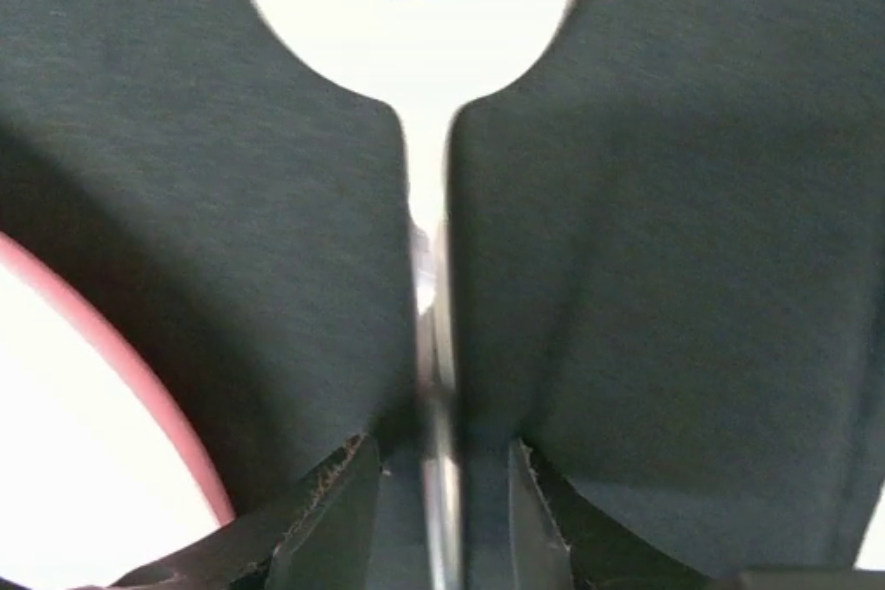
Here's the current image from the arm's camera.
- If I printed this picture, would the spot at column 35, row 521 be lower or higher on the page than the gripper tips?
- Lower
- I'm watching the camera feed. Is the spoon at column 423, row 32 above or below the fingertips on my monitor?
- Above
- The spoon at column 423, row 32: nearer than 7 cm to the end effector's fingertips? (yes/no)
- No
